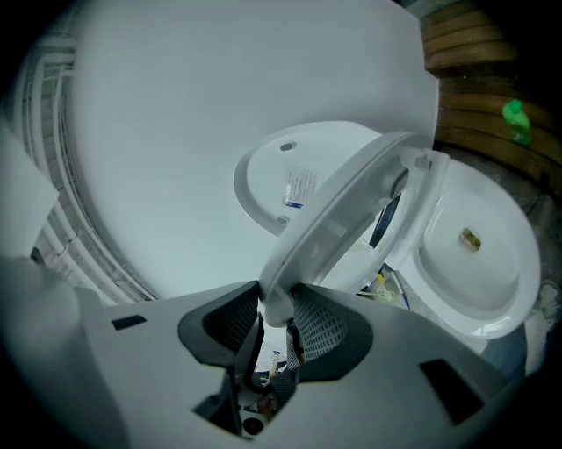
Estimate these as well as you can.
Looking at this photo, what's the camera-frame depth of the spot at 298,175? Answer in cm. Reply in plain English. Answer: Roughly 44.3 centimeters from the viewpoint.
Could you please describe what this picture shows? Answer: A two-fingered gripper is close to a glossy white ring-shaped piece, with a white oval piece bearing a label on one side and a round white piece with a small brownish item on the other.
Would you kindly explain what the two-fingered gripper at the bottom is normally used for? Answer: It is normally used for grasping and holding objects.
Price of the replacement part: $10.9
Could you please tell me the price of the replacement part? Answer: $10.9
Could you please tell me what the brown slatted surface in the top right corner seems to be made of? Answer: It seems to be made of wood.
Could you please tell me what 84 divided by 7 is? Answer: 12
